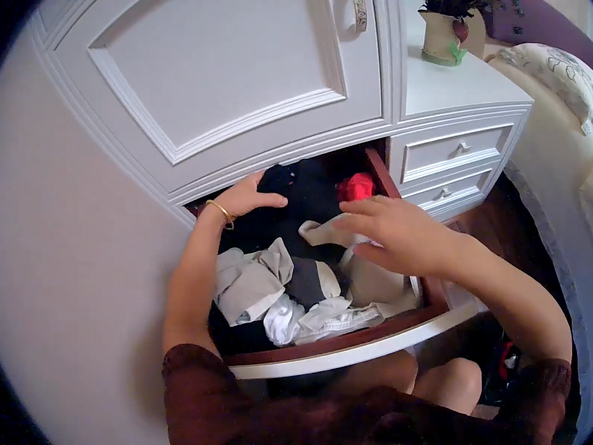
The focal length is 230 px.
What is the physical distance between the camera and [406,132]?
383mm

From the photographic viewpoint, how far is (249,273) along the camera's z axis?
0.373 m

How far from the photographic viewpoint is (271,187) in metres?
0.385

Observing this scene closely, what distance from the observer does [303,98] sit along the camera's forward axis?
1.027 ft

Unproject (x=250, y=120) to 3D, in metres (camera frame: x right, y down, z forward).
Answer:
(-0.072, -0.155, 0.321)

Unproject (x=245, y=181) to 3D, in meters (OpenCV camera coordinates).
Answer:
(-0.088, -0.070, 0.384)

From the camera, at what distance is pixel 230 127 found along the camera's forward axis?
12.78 inches

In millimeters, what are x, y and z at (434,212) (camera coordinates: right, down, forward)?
(508, -34, 733)

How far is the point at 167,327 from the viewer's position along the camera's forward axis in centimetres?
27.2

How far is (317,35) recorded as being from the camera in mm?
231

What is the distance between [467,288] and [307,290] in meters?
0.249

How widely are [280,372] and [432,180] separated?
596 mm

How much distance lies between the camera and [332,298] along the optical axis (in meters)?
0.343

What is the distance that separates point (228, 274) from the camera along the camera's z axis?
373 mm

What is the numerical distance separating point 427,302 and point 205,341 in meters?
0.345
